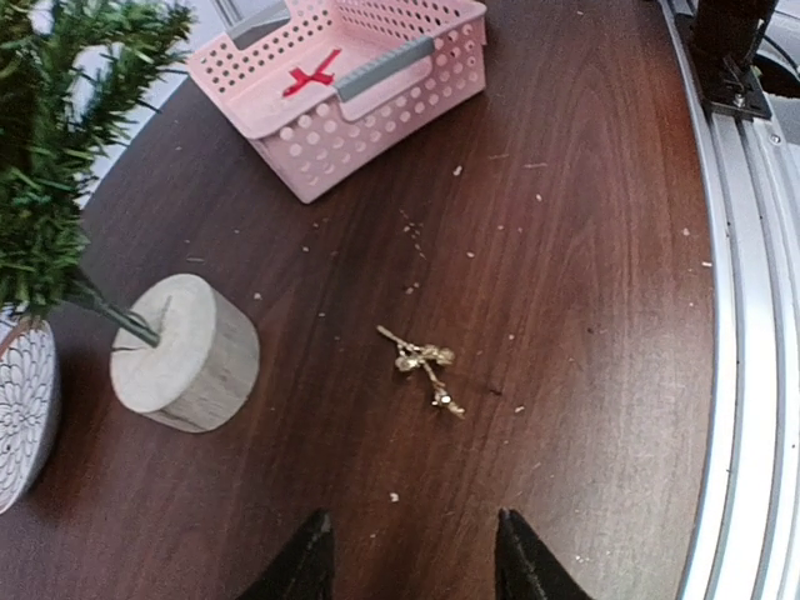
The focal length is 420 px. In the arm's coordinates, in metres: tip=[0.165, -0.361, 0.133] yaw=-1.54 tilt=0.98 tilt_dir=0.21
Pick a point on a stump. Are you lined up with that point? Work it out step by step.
Stump: at (190, 384)
Going straight down, the gripper lands at: (471, 532)
Offset right in the picture ≈ -0.142 m
Offset up in the picture ≈ 0.068 m
Picture right, in the arm's axes = (cos(yaw), sin(yaw)) = (cos(-1.54), sin(-1.54)) = (0.031, -1.000)
Picture up, in the arm's axes = (-sin(yaw), cos(yaw)) = (1.000, 0.031)
Move = offset right × picture right + offset up × picture up = -0.142 × (0.031, -1.000) + 0.068 × (1.000, 0.031) = (0.064, 0.144) m
Goal = tip + move = (0.165, -0.361) + (0.064, 0.144) = (0.229, -0.217) m
Distance to move = √(0.064² + 0.144²) = 0.158 m
Lined up (within 0.02 m)? 0.158 ≥ 0.02, so no
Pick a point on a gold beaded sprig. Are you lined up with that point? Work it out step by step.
Gold beaded sprig: at (415, 356)
Going straight down, the gripper lands at: (471, 532)
Offset right in the picture ≈ -0.026 m
Offset up in the picture ≈ 0.095 m
Picture right, in the arm's axes = (cos(yaw), sin(yaw)) = (cos(-1.54), sin(-1.54)) = (0.031, -1.000)
Picture up, in the arm's axes = (-sin(yaw), cos(yaw)) = (1.000, 0.031)
Move = offset right × picture right + offset up × picture up = -0.026 × (0.031, -1.000) + 0.095 × (1.000, 0.031) = (0.094, 0.029) m
Goal = tip + move = (0.165, -0.361) + (0.094, 0.029) = (0.259, -0.332) m
Distance to move = √(0.094² + 0.029²) = 0.098 m
Lined up (within 0.02 m)? 0.098 ≥ 0.02, so no
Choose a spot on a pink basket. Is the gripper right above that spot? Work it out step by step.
Pink basket: at (404, 59)
Going straight down, the gripper lands at: (471, 532)
Offset right in the picture ≈ -0.014 m
Offset up in the picture ≈ 0.279 m
Picture right, in the arm's axes = (cos(yaw), sin(yaw)) = (cos(-1.54), sin(-1.54)) = (0.031, -1.000)
Picture up, in the arm's axes = (-sin(yaw), cos(yaw)) = (1.000, 0.031)
Move = offset right × picture right + offset up × picture up = -0.014 × (0.031, -1.000) + 0.279 × (1.000, 0.031) = (0.279, 0.023) m
Goal = tip + move = (0.165, -0.361) + (0.279, 0.023) = (0.444, -0.338) m
Distance to move = √(0.279² + 0.023²) = 0.280 m
Lined up (within 0.02 m)? 0.280 ≥ 0.02, so no
